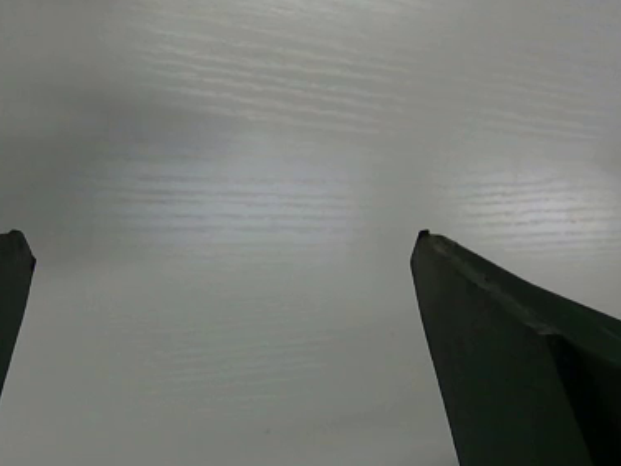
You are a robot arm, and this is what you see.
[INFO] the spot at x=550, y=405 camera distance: 9.0 centimeters
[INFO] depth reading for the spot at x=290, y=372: 26.9 centimeters
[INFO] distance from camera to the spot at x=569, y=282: 32.1 centimeters
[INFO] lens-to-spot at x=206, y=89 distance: 19.5 centimeters
